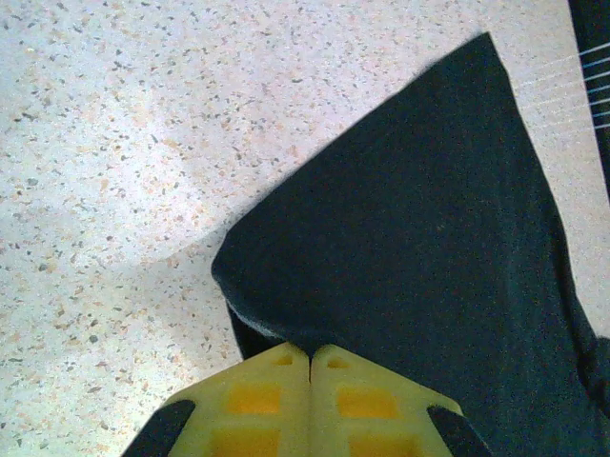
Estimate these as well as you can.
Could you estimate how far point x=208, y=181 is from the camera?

It's about 201 mm away.

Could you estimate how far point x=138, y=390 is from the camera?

It's about 179 mm away.

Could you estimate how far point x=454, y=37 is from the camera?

It's about 331 mm away.

